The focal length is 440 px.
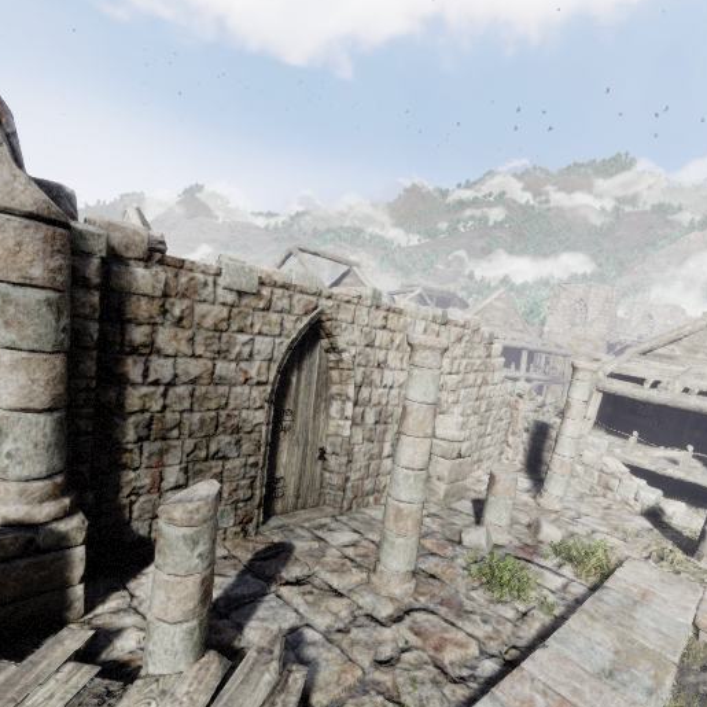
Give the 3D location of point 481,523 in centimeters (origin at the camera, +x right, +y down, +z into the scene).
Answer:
(276, 371, 925)

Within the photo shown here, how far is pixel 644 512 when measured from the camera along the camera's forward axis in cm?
1232

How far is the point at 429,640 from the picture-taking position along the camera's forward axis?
219 inches

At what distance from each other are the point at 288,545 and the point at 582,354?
44847 mm

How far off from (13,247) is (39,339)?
0.93m

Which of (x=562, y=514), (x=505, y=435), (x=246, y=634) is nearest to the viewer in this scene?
(x=246, y=634)

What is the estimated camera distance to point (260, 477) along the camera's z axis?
7606 millimetres

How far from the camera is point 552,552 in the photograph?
8.71 meters

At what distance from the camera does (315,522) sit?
8.58 meters

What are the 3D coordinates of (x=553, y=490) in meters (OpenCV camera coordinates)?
(5.35, 3.70, 11.49)

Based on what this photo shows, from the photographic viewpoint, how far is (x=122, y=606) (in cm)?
548

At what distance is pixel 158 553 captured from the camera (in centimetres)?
407

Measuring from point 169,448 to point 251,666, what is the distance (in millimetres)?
3425

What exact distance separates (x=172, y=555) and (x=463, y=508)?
8346 mm

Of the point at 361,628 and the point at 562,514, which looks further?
the point at 562,514

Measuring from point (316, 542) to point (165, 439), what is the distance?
10.9 ft

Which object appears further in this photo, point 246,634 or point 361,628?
point 361,628

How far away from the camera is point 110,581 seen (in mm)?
5921

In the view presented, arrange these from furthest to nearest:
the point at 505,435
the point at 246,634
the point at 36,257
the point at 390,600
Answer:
the point at 505,435 → the point at 390,600 → the point at 246,634 → the point at 36,257

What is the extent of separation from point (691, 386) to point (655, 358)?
2732 millimetres

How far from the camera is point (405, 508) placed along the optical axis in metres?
6.41

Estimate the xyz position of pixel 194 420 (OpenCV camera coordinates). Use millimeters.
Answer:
(-2442, 1056, 6665)

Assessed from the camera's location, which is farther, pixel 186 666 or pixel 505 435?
pixel 505 435
